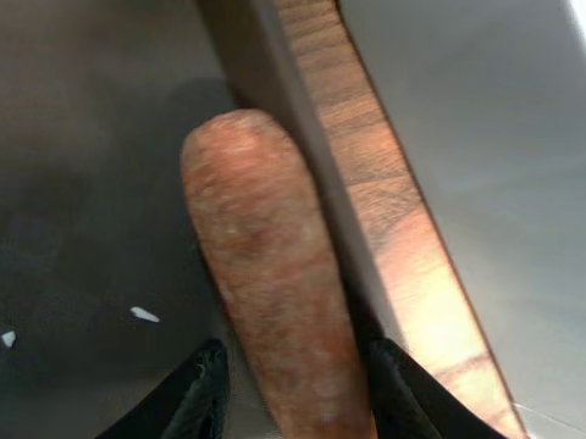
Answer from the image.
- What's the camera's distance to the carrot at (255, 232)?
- It's about 3.0 in away.
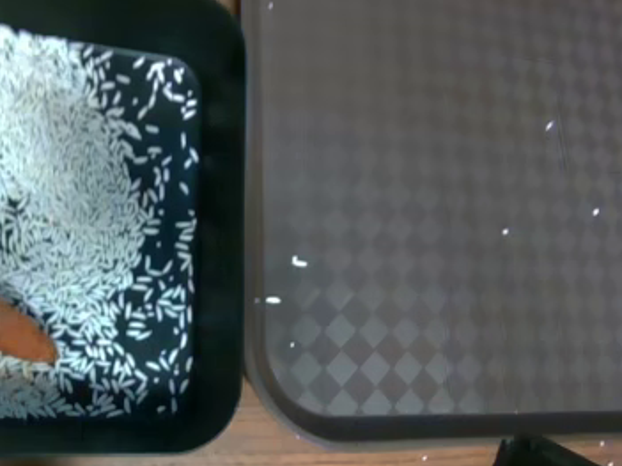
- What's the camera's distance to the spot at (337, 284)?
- It's about 11.0 in away.
